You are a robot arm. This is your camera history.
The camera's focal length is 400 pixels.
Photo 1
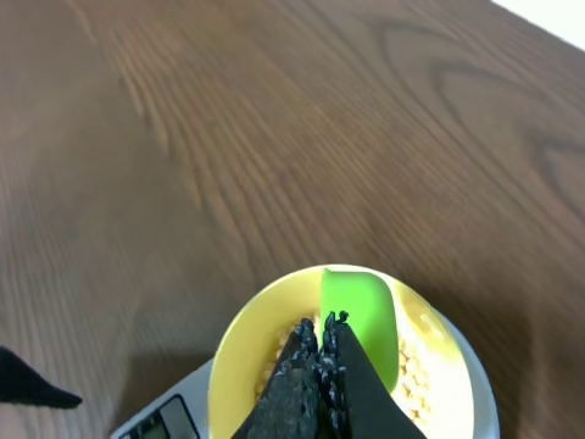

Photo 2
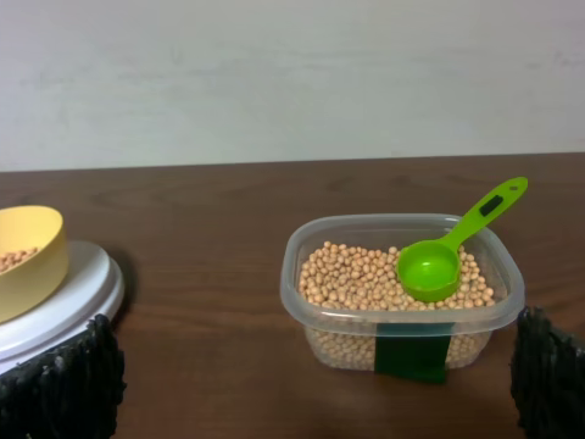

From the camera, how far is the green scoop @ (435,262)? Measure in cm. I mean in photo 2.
28.5

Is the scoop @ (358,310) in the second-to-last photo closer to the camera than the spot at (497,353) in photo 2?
Yes

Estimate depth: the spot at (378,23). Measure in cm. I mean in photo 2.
51.3

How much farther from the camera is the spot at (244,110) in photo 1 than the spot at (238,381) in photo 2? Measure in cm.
9.5

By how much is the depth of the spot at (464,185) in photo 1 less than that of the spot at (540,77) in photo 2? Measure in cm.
23.6

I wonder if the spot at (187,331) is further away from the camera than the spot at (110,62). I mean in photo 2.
No

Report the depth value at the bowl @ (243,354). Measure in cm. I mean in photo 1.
20.8

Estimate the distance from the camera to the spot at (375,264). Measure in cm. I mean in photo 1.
28.6

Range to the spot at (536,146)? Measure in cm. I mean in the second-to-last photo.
30.0

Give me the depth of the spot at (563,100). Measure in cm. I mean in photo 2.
54.8

